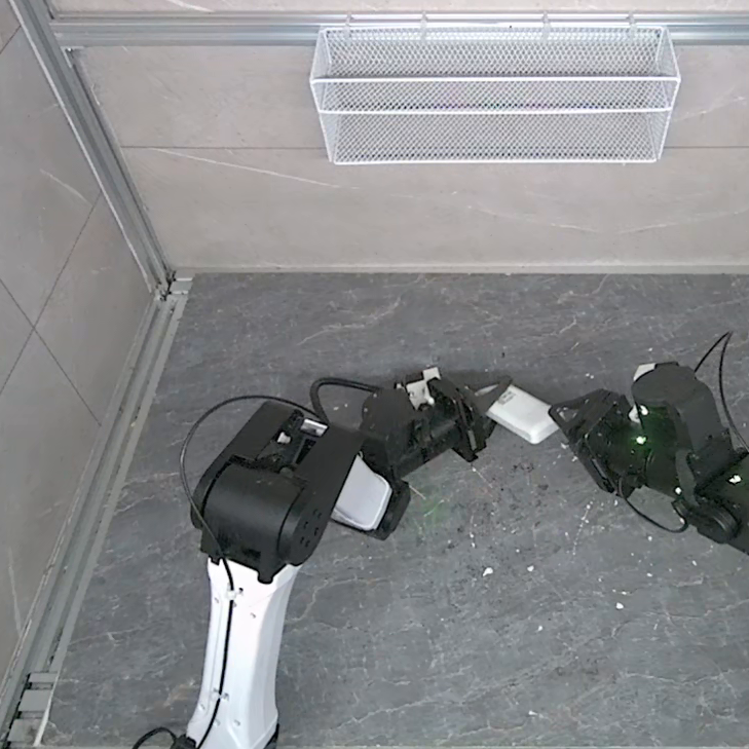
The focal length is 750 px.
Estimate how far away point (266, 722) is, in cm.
66.0
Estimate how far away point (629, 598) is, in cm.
89.1
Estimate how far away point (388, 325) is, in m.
1.166
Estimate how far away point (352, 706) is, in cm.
81.6
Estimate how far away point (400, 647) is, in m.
0.854
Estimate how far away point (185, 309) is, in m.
1.190
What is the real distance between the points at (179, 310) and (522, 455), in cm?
60.7
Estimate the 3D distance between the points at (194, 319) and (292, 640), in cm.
54.4
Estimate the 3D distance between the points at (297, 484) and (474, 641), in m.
0.371
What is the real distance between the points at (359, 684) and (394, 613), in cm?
8.4
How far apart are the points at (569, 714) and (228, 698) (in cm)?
37.5
